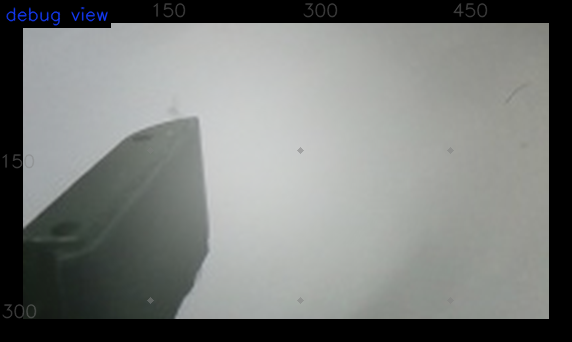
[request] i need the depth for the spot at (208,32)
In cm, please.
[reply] 21.9 centimeters
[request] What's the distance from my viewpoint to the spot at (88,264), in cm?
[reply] 6.7 centimeters
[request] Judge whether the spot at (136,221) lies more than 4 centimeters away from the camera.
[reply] yes
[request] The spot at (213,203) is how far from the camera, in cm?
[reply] 17.7 centimeters
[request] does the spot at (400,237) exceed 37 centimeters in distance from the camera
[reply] no
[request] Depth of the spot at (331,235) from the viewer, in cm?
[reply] 16.9 centimeters
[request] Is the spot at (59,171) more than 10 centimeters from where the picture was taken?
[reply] yes
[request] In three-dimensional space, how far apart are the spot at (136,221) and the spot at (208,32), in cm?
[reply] 15.5 centimeters
